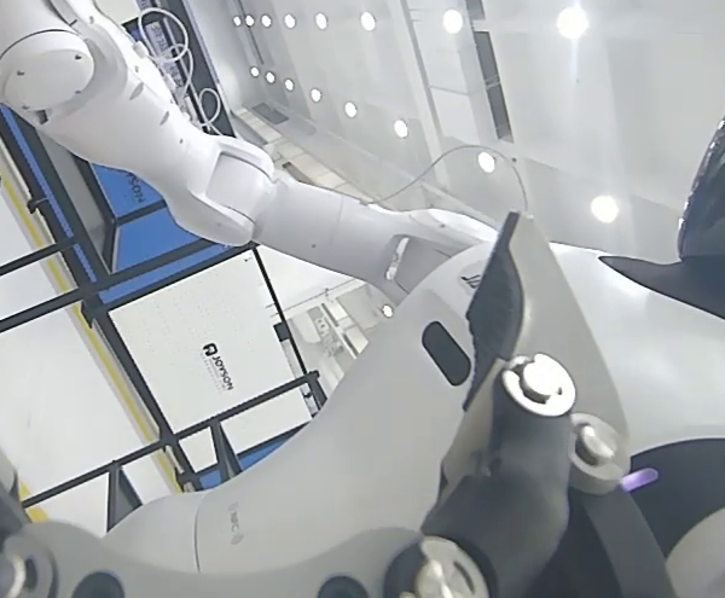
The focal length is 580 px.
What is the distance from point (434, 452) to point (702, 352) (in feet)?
0.61

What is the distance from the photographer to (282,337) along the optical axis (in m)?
3.78

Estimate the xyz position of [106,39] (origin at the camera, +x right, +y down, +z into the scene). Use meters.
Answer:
(-0.196, -0.201, 0.400)

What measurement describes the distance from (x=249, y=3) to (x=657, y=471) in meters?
7.37

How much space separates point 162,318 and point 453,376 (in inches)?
128.16

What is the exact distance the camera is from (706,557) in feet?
1.24

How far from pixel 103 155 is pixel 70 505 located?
1806 mm

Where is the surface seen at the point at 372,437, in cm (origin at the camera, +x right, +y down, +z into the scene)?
(0.6, 10.6, 48.5)

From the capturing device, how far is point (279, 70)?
7034 millimetres

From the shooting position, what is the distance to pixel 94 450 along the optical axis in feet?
8.80

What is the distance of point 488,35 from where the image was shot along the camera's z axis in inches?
231.68

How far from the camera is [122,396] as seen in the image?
3449mm

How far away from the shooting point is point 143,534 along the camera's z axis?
0.53m

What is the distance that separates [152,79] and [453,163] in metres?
6.52

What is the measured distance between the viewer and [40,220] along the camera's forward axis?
313.7 cm

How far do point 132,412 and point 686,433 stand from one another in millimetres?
3579

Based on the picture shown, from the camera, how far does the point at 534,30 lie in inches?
218.68

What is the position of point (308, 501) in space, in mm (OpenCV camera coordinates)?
(-44, 159, 488)
